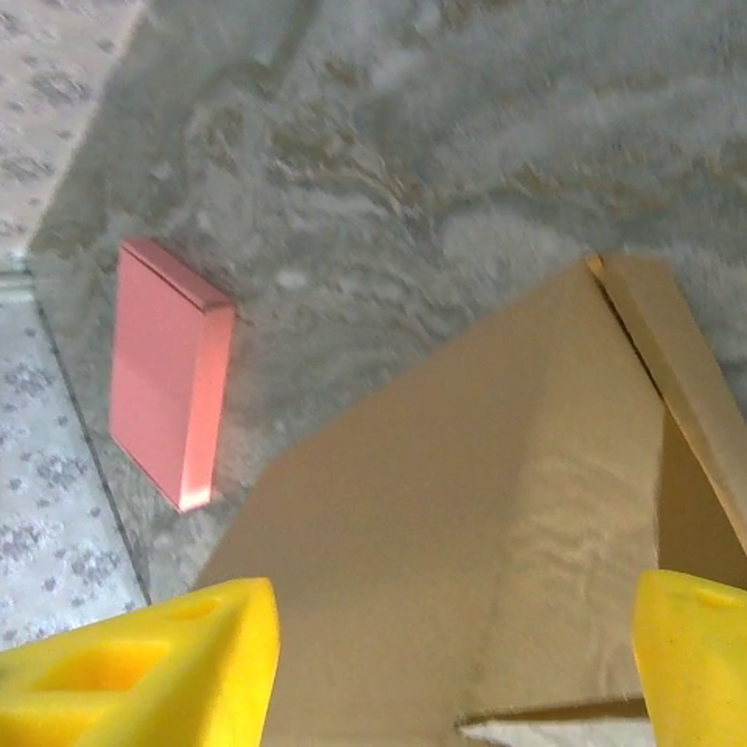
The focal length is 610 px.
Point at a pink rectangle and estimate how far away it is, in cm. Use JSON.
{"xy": [175, 322], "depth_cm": 47.1}
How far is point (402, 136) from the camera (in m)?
0.34
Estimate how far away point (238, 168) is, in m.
0.43
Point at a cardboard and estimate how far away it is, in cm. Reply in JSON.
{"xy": [455, 540], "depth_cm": 18.0}
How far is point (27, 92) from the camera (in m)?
0.50
